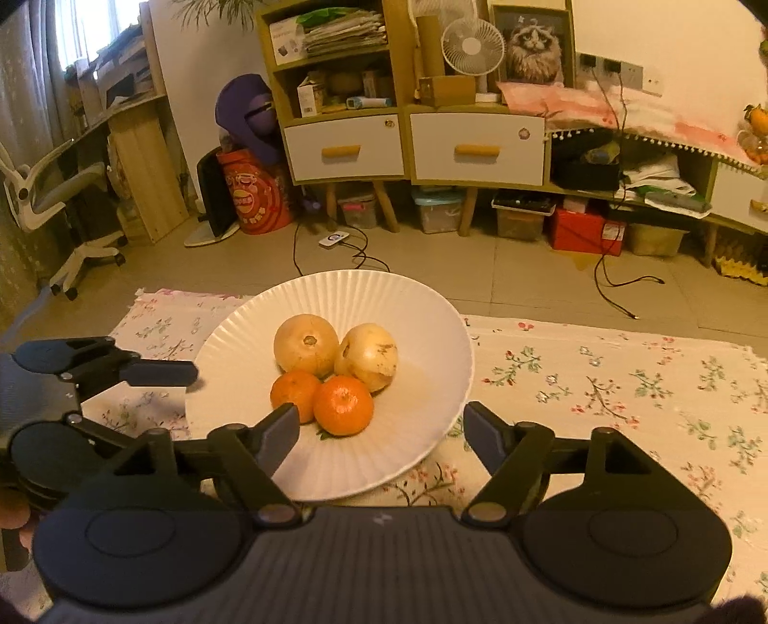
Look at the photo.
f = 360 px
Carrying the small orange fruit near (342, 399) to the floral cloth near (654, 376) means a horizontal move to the right in the frame.
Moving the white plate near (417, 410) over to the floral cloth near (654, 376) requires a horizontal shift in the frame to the right.
